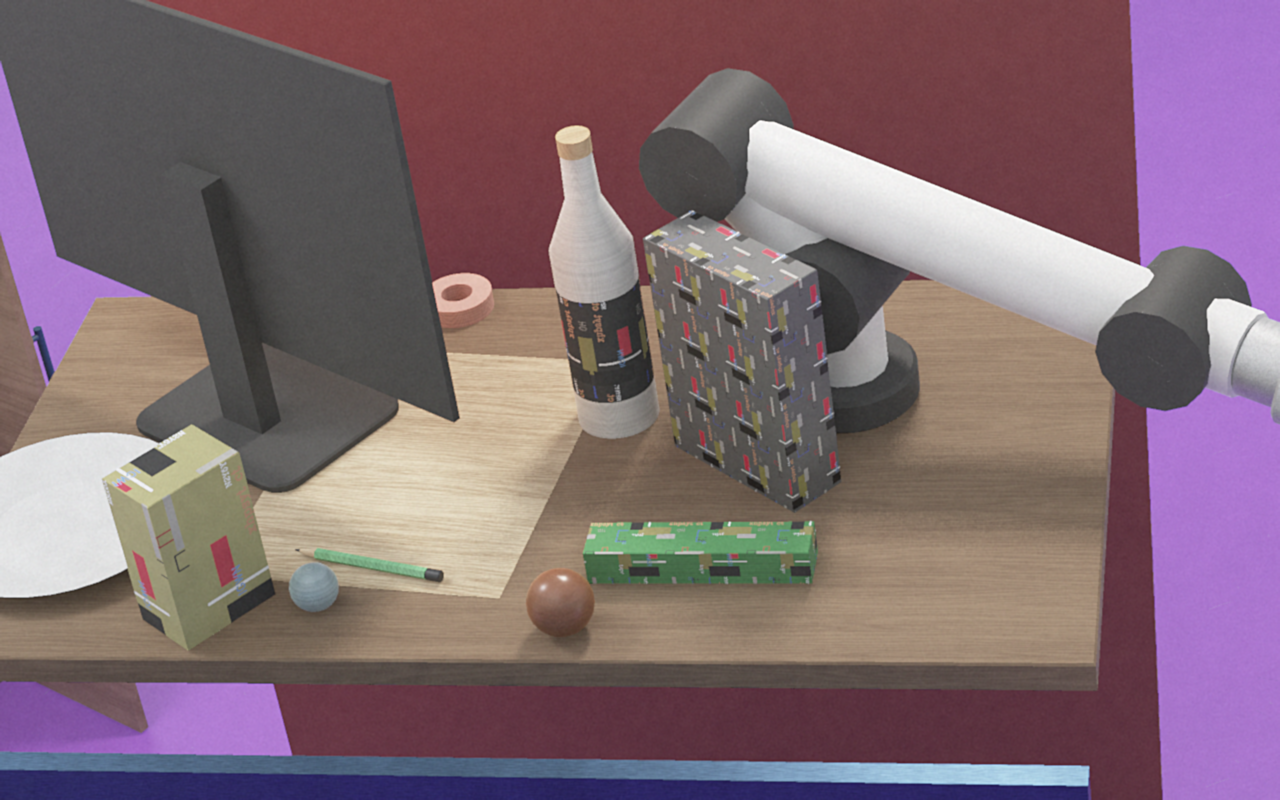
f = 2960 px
What is the range offset of pixel (473, 746) behind the ball located at (313, 587)?
(a) 4.3 m
(b) 2.2 m
(c) 8.7 m
(d) 1.1 m
(d)
Pixel (1005, 149) nearer to the lens than the pencil located at (374, 564)?
(a) No
(b) Yes
(a)
Checking: how far is the box located at (744, 359) from my camera right now?
(a) 2.5 m
(b) 1.3 m
(a)
